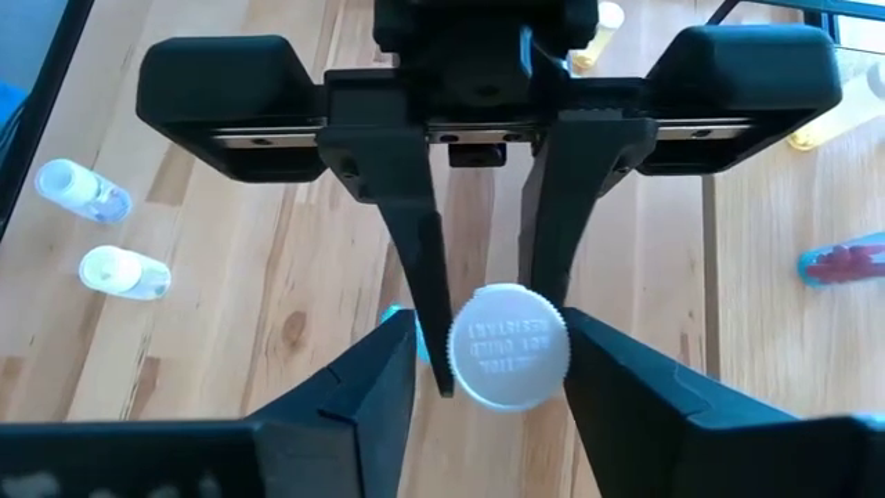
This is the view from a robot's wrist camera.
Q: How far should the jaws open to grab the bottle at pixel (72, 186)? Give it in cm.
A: About 3.4 centimeters across.
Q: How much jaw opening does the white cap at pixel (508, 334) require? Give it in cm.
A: Just about 2.5 centimeters.
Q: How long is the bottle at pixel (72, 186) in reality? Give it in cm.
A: Roughly 7.2 centimeters at its longest.
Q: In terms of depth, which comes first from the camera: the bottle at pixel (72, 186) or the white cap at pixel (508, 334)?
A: The white cap is in front.
